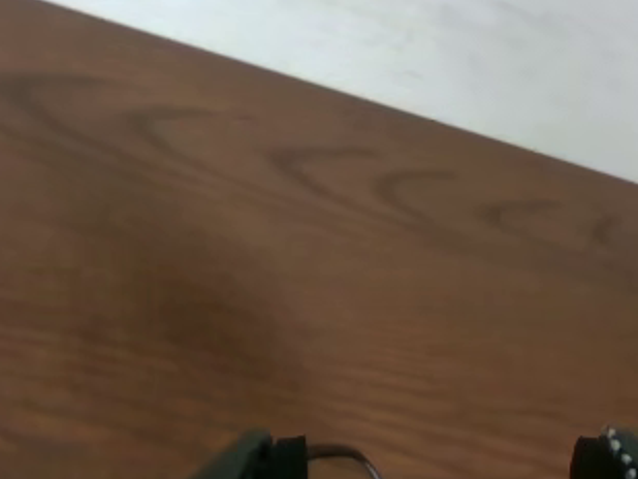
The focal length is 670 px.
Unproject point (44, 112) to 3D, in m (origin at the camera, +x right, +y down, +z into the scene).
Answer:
(-0.191, -0.091, 0.516)

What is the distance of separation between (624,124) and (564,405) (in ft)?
1.02

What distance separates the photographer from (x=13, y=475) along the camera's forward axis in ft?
1.26

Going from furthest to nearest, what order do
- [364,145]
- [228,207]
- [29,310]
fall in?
[364,145] > [228,207] > [29,310]

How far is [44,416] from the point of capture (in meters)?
0.40

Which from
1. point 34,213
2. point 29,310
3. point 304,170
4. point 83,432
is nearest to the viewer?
point 83,432

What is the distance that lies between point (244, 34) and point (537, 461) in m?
0.42

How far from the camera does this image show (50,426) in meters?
0.40

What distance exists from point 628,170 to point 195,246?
0.49m

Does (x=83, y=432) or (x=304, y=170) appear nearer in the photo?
(x=83, y=432)

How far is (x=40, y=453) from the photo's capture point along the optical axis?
393mm

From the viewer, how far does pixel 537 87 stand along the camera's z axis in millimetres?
621

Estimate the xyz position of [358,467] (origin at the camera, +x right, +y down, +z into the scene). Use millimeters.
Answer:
(27, 148, 440)

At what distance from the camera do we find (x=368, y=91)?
0.64m

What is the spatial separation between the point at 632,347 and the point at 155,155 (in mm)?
440

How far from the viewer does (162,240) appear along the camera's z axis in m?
0.49

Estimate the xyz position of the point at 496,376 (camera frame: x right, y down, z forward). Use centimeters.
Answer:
(14.0, 10.8, 51.5)

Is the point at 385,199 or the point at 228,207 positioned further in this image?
the point at 385,199

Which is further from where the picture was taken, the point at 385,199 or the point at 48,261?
the point at 385,199

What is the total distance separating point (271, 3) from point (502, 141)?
272mm

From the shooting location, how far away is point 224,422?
43.1 cm

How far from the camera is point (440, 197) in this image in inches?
23.75

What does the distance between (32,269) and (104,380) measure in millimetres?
85
